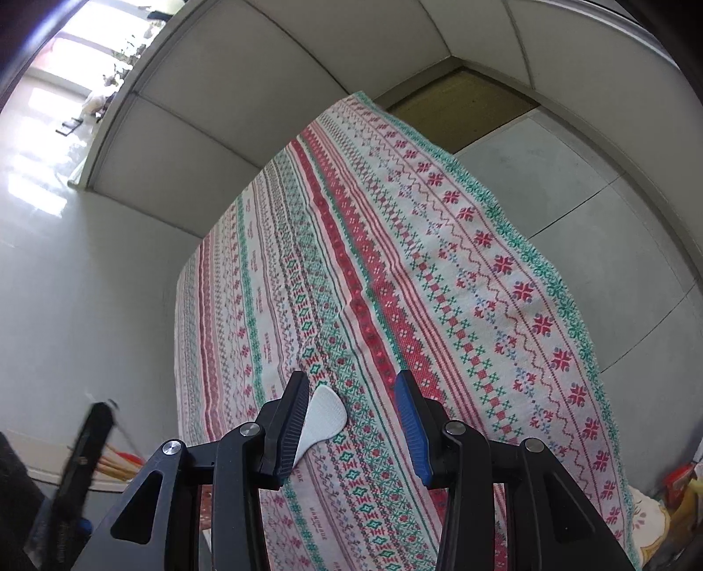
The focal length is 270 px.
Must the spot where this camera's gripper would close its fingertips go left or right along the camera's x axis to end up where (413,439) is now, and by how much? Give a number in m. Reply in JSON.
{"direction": "right", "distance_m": 0.019}

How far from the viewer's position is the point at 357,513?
19.7 cm

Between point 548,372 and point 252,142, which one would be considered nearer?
point 548,372

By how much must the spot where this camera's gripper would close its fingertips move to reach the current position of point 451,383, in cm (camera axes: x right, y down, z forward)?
(7.2, 2.0, 5.8)

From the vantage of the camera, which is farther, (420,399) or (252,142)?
(252,142)

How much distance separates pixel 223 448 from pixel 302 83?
3.016ft

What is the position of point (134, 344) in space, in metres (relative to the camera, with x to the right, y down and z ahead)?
(-0.617, 0.101, 0.575)

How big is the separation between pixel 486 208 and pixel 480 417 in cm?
17.0

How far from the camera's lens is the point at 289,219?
35.6 centimetres

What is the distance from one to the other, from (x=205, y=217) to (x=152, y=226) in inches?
8.89

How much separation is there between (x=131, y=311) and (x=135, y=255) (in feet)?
0.71

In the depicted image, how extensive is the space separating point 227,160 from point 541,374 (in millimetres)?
996

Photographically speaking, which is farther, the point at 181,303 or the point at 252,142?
the point at 252,142

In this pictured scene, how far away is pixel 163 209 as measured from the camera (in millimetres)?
803

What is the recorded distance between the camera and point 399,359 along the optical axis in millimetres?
216

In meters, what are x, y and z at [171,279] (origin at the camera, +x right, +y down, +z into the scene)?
(-0.636, -0.103, 0.790)

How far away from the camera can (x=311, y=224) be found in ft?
1.08

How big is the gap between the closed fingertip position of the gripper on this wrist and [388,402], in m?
0.10

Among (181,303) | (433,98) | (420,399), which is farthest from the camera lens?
(433,98)

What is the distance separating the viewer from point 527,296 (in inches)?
6.49

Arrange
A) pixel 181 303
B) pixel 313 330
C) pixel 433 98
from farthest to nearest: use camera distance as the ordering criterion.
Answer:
pixel 433 98 → pixel 181 303 → pixel 313 330

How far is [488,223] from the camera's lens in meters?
0.20

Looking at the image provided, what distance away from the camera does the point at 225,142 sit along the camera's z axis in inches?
27.40

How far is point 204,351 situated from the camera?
1.362 ft

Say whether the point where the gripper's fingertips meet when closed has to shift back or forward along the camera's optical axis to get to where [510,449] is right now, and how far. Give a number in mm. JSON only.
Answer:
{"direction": "back", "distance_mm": 62}

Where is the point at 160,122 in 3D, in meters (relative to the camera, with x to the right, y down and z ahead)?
(-0.601, -0.580, 0.525)

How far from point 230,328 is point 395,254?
0.906 ft
